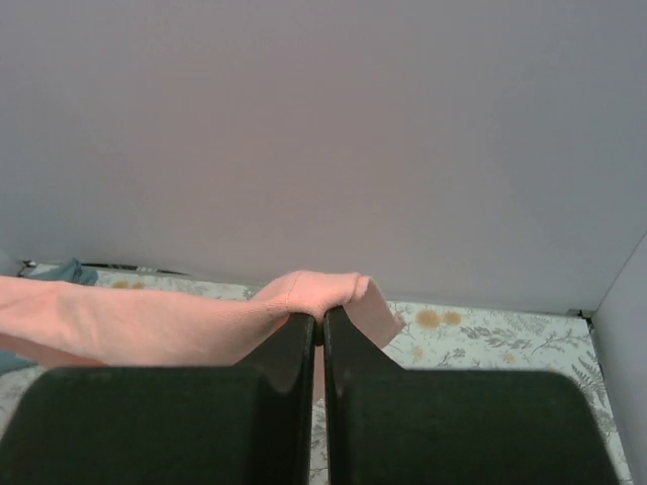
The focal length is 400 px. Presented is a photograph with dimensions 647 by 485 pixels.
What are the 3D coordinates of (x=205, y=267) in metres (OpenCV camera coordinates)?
(-0.237, 0.041, 0.798)

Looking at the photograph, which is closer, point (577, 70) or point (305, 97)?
point (577, 70)

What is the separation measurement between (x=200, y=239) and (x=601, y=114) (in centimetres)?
63.3

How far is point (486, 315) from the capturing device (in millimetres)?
667

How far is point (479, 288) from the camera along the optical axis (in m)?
0.67

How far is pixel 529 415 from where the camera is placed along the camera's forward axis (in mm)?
31

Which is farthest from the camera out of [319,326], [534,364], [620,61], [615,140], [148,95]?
[534,364]

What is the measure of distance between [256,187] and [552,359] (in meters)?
0.53

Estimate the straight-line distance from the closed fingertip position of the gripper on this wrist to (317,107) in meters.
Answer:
0.41

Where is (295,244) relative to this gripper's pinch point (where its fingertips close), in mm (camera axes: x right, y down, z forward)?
(-47, -24, 542)

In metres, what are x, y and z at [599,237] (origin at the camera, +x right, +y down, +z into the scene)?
(0.385, -0.013, 0.548)

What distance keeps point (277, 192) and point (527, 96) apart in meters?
0.36

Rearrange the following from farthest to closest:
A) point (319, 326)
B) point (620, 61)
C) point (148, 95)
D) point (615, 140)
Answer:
point (148, 95)
point (615, 140)
point (620, 61)
point (319, 326)

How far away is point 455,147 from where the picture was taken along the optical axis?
0.50 m

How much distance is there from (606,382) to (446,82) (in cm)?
48.7

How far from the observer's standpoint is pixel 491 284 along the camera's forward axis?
657 mm

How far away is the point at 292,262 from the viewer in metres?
0.73

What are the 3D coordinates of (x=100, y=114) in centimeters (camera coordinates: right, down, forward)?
(-33.3, -19.7, 58.6)

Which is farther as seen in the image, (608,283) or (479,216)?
(608,283)

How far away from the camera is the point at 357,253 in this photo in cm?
67.3

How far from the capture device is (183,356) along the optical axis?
134 millimetres

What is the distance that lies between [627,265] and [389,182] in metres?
0.36

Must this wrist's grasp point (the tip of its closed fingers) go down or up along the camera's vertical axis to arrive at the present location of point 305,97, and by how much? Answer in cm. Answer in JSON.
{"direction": "up", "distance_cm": 20.6}

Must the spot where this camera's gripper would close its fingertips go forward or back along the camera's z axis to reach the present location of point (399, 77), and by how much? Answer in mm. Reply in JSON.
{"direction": "forward", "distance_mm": 305}

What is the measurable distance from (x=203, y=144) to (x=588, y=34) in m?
0.48

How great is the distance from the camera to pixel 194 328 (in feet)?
0.43
